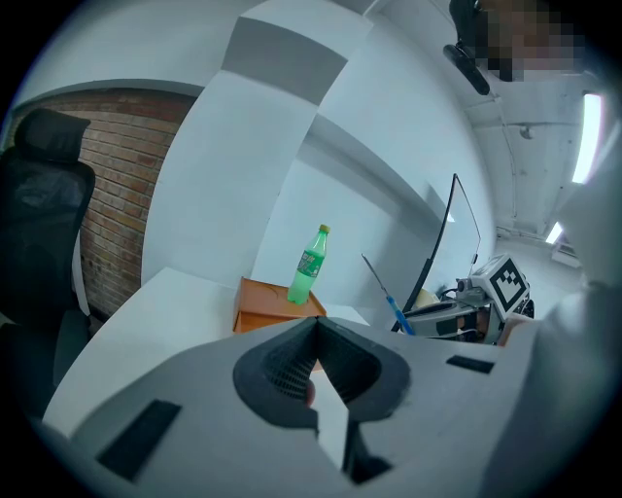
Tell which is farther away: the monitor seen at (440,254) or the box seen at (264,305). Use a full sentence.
Checking the monitor seen at (440,254) against the box seen at (264,305), the farther from the camera turns out to be the monitor.
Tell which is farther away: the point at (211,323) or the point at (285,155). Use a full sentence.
Checking the point at (211,323) against the point at (285,155), the farther from the camera turns out to be the point at (285,155).
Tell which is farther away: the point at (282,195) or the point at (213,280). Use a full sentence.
Checking the point at (282,195) against the point at (213,280), the farther from the camera turns out to be the point at (282,195).
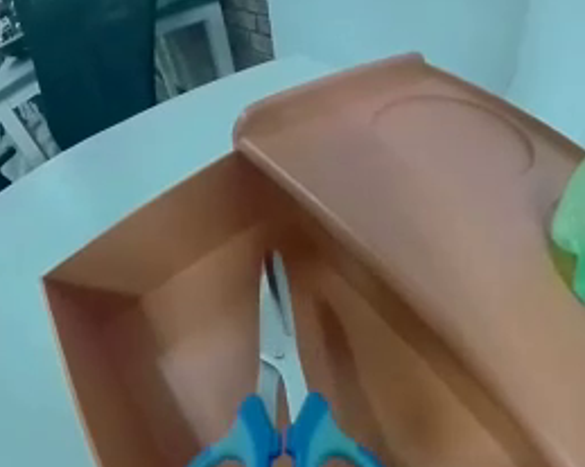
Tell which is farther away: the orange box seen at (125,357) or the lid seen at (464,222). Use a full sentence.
Checking the orange box seen at (125,357) against the lid seen at (464,222), the farther from the camera turns out to be the orange box.
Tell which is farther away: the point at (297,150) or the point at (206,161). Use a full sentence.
Checking the point at (297,150) against the point at (206,161), the farther from the camera turns out to be the point at (206,161).
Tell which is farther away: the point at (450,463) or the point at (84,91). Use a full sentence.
Checking the point at (450,463) against the point at (84,91), the farther from the camera turns out to be the point at (84,91).
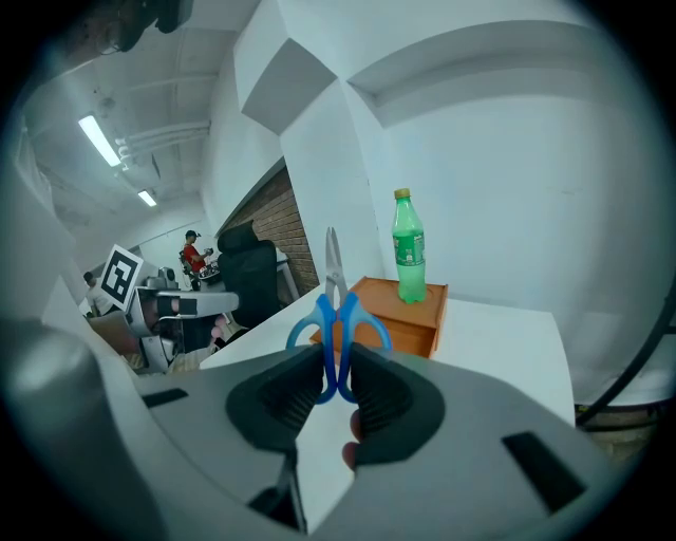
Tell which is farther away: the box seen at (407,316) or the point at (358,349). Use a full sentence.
Checking the box seen at (407,316) against the point at (358,349), the farther from the camera turns out to be the box seen at (407,316).
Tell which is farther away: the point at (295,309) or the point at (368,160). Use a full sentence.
Checking the point at (295,309) against the point at (368,160), the farther from the camera turns out to be the point at (295,309).
